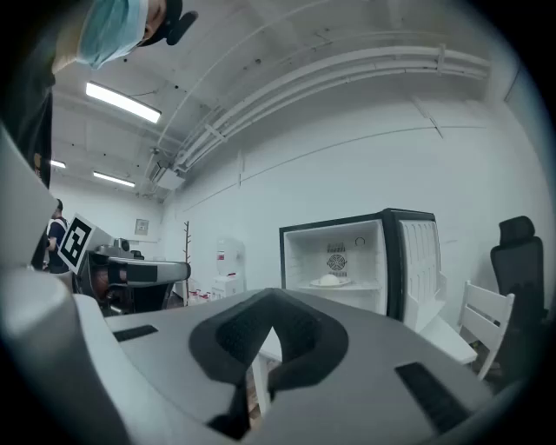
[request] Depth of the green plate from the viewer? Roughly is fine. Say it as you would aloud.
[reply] Not found.
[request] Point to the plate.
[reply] (345, 282)
